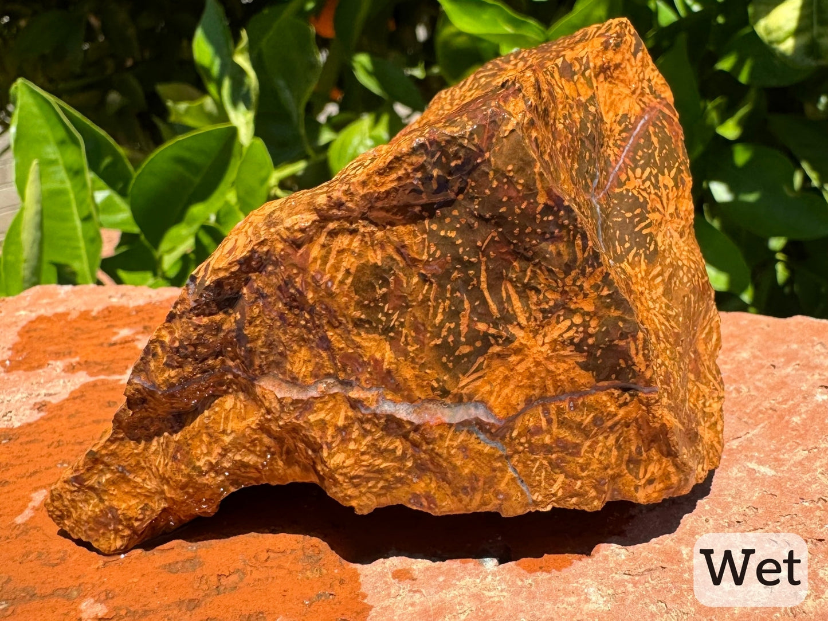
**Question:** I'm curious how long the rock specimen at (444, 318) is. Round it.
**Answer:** Around 15cm.

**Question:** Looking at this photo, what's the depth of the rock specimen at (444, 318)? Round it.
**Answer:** Around 27cm.

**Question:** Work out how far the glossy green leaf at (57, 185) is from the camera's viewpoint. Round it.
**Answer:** Around 40cm.

